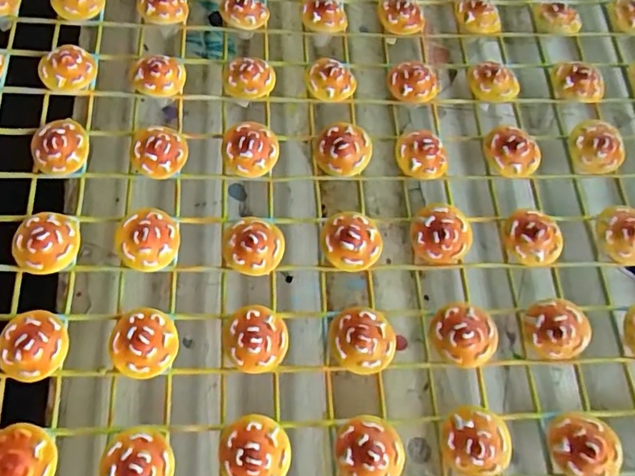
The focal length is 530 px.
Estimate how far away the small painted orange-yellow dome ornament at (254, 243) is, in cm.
17.5
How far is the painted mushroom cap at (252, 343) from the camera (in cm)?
16.5
